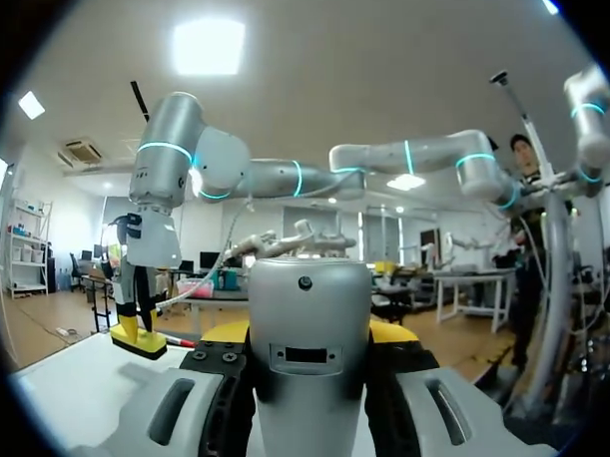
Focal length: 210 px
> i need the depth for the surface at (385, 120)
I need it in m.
2.218 m
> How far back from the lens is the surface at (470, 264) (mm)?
3351 mm
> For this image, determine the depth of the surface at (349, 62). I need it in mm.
1429 mm
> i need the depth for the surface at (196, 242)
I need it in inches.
165.0 in
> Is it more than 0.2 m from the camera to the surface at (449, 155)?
Yes
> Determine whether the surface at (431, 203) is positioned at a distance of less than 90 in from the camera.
No
